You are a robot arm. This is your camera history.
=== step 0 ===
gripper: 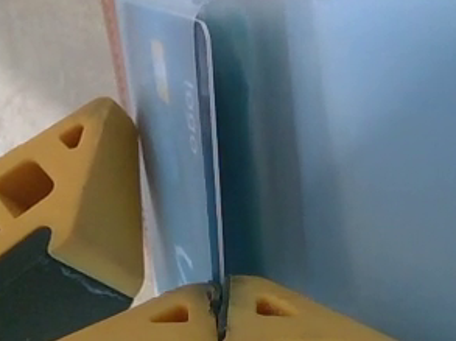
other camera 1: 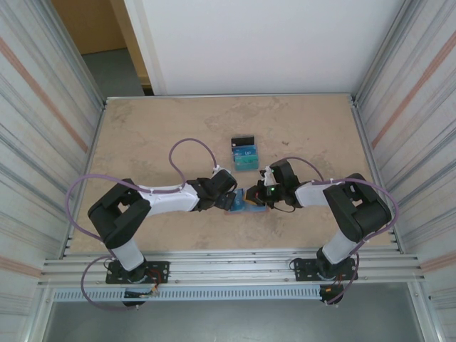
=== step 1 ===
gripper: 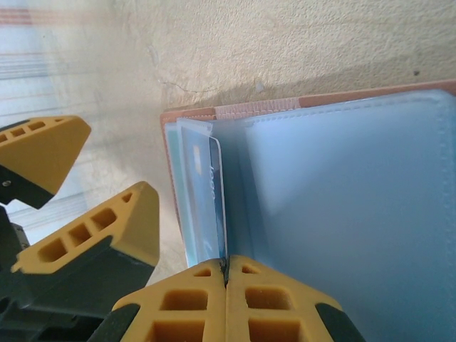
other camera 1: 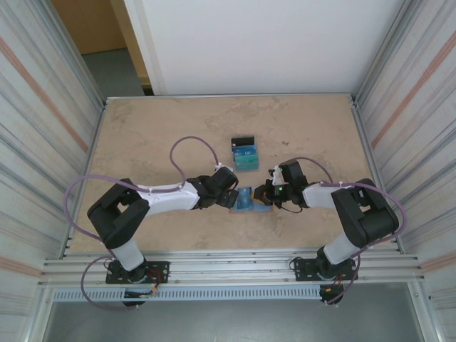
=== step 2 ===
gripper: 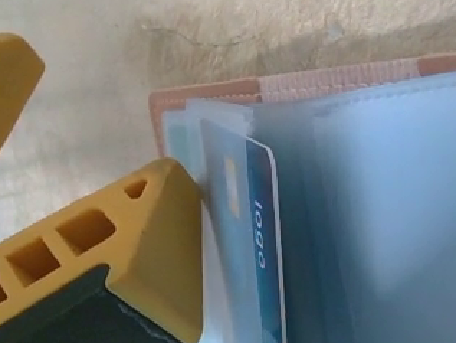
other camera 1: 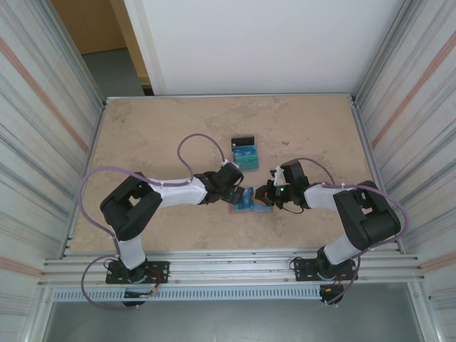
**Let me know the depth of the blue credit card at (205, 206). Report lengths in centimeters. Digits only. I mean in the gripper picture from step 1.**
12.1

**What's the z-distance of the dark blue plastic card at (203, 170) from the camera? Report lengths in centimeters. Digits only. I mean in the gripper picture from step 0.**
11.0

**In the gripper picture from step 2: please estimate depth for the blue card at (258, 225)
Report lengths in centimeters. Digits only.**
10.5

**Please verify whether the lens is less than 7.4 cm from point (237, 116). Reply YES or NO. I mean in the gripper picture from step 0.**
NO

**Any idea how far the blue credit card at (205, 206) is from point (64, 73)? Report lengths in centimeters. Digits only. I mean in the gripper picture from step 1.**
39.3

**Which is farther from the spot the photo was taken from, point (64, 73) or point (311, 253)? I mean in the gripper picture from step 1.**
point (64, 73)

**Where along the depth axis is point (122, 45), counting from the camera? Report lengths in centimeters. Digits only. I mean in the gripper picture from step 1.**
18.4

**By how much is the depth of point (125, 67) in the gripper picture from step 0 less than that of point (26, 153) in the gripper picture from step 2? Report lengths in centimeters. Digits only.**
21.5

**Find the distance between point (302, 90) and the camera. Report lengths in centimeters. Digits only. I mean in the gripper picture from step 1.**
7.9

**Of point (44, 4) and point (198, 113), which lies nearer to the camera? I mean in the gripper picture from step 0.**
point (198, 113)

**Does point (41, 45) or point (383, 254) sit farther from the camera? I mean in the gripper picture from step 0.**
point (41, 45)

